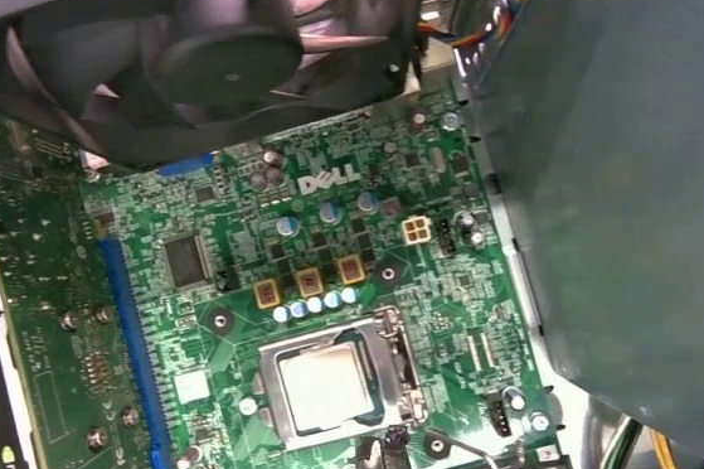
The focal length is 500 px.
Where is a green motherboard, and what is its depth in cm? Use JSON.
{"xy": [247, 306], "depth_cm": 21.6}
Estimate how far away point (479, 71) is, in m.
0.20
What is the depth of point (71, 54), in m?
0.11
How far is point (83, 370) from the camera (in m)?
0.17
